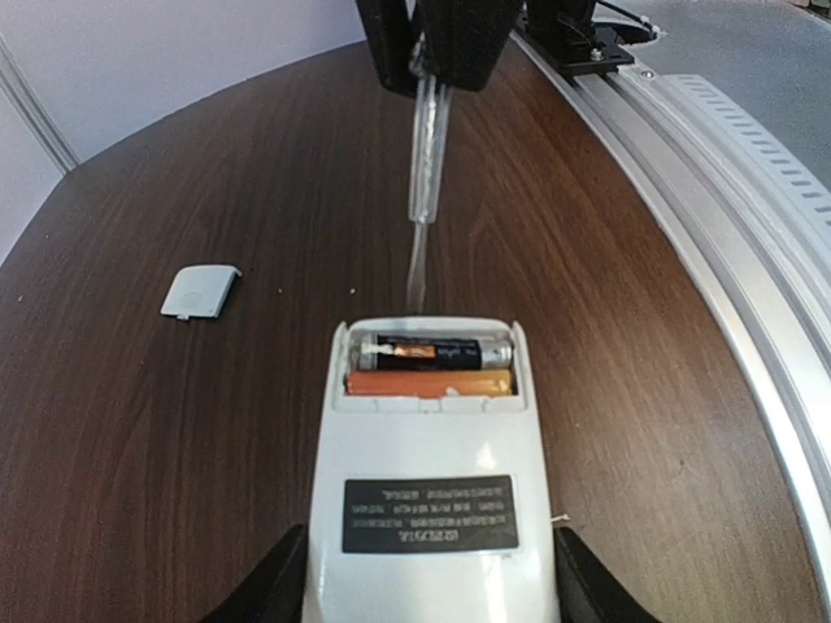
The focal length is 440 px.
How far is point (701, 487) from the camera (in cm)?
12.1
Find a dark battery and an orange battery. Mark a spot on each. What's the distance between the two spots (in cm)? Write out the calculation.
Dark battery: pixel (382, 351), depth ≈ 11.8 cm
Orange battery: pixel (491, 383), depth ≈ 11.3 cm
Gap across the image ≈ 3.0 cm
Depth gap = 11.8 - 11.3 = 0.5 cm
Straight-line distance = sqrt(gap across the image^2 + depth gap^2) = sqrt(3.0^2 + 0.5^2) = 3.0 cm
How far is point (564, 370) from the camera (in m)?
0.159
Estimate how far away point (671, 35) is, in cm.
33.1
